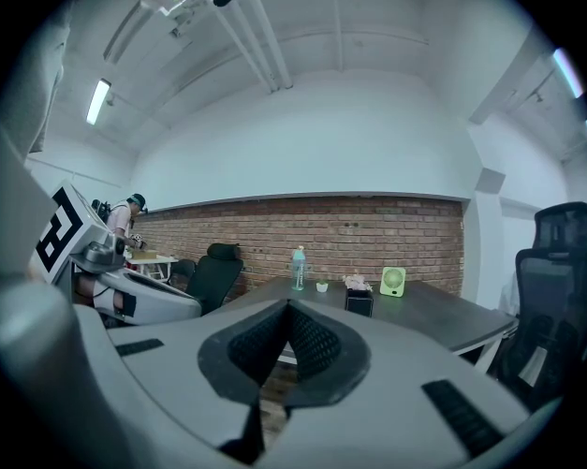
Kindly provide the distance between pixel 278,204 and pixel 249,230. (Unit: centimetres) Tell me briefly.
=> Pixel 249,230 lies at a distance from pixel 278,204 of about 36.7 centimetres.
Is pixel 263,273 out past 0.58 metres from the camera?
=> yes
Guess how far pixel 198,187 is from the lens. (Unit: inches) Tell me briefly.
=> Relative to the camera, pixel 198,187 sits at a depth of 53.5 inches.
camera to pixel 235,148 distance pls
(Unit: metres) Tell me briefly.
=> Looking through the camera, pixel 235,148 is about 1.273 metres away.
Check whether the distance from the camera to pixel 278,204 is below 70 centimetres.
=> no
